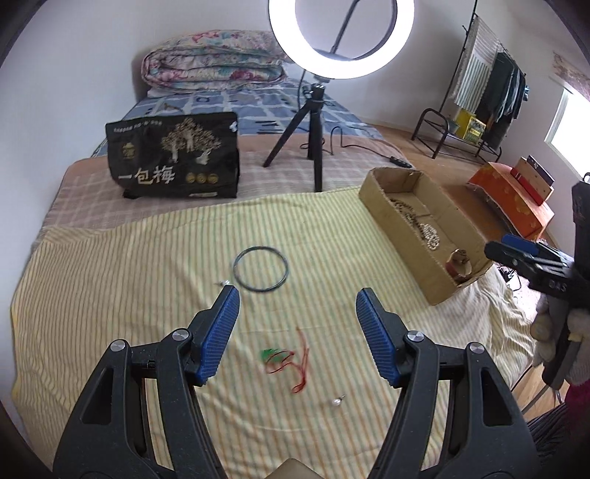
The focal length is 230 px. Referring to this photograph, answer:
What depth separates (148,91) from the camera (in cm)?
74.5

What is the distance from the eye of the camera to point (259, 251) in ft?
1.013

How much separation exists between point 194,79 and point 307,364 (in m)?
1.139

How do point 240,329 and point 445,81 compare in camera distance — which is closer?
point 240,329

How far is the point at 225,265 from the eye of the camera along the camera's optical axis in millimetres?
284

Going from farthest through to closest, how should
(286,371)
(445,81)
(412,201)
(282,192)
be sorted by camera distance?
(445,81)
(412,201)
(282,192)
(286,371)

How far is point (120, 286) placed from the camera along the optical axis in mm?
226

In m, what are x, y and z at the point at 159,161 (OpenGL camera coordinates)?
(-0.218, 0.114, -0.303)

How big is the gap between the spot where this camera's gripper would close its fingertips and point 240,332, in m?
0.139

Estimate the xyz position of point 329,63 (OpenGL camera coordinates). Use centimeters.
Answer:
(5.2, 26.1, -27.8)

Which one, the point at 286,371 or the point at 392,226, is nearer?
the point at 286,371

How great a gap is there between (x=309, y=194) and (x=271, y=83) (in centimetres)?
89.7

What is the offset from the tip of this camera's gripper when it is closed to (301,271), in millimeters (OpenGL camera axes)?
(8, -17, -167)

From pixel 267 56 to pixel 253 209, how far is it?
0.921 m

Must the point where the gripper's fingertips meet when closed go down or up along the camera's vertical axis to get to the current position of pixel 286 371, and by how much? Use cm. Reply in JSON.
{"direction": "down", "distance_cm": 11.3}

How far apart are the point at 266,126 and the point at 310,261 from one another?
49.7 centimetres

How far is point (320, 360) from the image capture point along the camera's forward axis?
0.222 m

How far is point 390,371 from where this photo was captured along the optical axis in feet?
0.215

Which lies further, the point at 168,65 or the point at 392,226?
the point at 168,65

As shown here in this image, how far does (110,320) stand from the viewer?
7.58 inches

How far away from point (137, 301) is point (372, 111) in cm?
210.2

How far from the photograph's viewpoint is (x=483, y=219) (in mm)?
1144

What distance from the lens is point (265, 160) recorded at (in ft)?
1.539

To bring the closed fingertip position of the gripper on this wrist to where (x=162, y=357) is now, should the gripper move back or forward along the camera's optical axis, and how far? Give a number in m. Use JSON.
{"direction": "back", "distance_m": 0.071}

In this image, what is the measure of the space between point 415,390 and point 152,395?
249 mm

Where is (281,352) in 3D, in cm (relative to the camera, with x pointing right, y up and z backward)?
(-1.5, -13.0, -22.2)

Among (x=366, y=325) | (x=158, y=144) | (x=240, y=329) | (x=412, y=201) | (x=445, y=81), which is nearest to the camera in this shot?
(x=366, y=325)
